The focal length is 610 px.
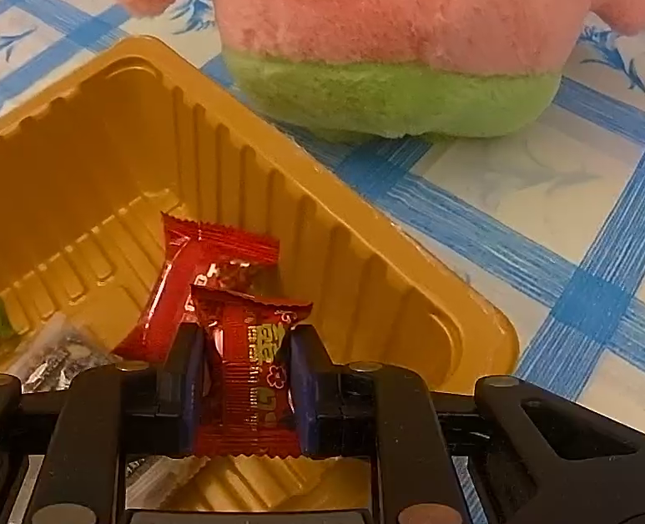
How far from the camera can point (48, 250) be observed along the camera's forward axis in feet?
0.890

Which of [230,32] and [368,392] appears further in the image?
[230,32]

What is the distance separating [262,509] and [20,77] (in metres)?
0.317

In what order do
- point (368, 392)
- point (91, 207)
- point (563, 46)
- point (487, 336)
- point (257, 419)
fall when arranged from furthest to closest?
1. point (91, 207)
2. point (563, 46)
3. point (487, 336)
4. point (257, 419)
5. point (368, 392)

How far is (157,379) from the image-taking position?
10.0 centimetres

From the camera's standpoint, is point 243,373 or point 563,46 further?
point 563,46

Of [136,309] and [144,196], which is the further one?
[144,196]

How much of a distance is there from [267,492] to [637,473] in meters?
0.162

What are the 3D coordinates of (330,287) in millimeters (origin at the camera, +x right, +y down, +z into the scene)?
(3, 9, 212)

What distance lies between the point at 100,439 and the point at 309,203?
0.135m

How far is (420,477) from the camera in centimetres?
7.0

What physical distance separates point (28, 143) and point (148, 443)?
198 millimetres

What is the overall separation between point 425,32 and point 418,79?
0.022 metres

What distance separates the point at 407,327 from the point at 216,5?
158mm

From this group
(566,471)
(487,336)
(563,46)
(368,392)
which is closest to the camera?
(566,471)

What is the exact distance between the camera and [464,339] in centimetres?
16.5

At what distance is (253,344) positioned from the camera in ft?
0.457

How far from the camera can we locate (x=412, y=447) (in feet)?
0.252

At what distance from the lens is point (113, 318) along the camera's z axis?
25.5 cm

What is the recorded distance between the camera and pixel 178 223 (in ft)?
0.775

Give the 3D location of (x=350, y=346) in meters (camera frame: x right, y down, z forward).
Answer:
(0.010, 0.030, 0.219)

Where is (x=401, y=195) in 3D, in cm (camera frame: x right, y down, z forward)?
(3.6, -2.9, 27.7)

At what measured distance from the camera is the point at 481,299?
0.170 meters
